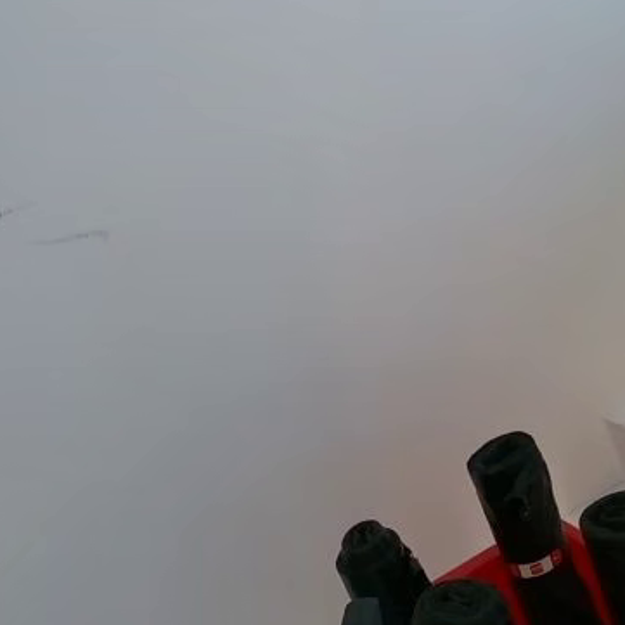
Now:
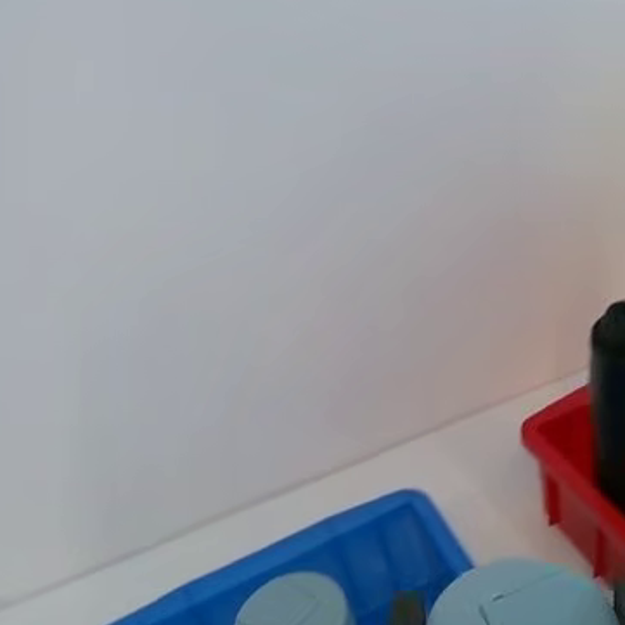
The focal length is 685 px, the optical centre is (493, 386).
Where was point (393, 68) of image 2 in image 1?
[201, 370]
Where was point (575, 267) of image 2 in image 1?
[416, 491]
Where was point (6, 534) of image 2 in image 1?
out of view
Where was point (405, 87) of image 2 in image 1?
[215, 381]
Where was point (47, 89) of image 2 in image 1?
out of view
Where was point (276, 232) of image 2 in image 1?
[122, 510]
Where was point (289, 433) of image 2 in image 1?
out of view
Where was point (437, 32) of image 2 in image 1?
[232, 338]
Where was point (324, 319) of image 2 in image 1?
[180, 575]
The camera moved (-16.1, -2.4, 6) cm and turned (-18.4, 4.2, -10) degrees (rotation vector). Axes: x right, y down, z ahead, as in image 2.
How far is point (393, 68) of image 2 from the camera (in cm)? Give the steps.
Same point in image 1: (201, 370)
Lens distortion: small
With the camera's turn undone = (201, 370) rotated by (18.4, -4.2, 10) degrees = (143, 73)
Shift in x = 143 - 393 = -250 px
Pixels from centre = 143 - 493 = -350 px
Depth = (focal length · move right - pixels from centre · move ahead) / shift = (685 · (-16.1) - (-350) · 6) / (-250) = (-11028.5 - (-2100)) / (-250) = -8928.5 / (-250) = 35.7 cm
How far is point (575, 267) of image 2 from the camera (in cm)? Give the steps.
Same point in image 1: (416, 491)
Lens distortion: small
With the camera's turn undone = (416, 491) rotated by (18.4, -4.2, 10) degrees = (366, 250)
Shift in x = 366 - 575 = -209 px
Pixels from centre = 366 - 493 = -127 px
Depth = (focal length · move right - pixels from centre · move ahead) / shift = (685 · (-16.1) - (-127) · 6) / (-209) = (-11028.5 - (-762)) / (-209) = -10266.5 / (-209) = 49.1 cm
